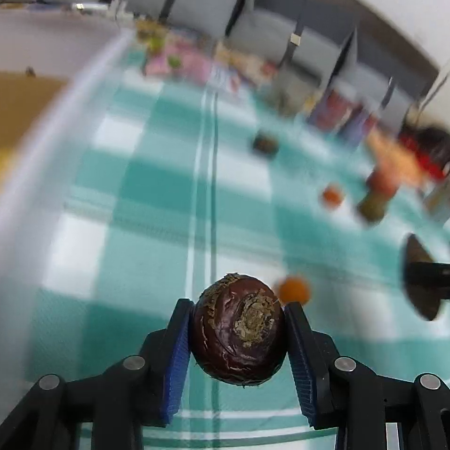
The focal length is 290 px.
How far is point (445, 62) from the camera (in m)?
1.371
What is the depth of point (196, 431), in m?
0.167
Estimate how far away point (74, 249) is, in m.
0.210
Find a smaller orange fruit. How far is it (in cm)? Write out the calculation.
Pixel: (294, 288)
Edges: (277, 288), (310, 291)
Size in the image = √((310 - 277)² + (291 - 288)²) = 33 px
Physical size ≈ 3.2 cm
Distance from the camera = focal length × physical size / size in the image = 290 × 3.2 / 33 = 28.1 cm
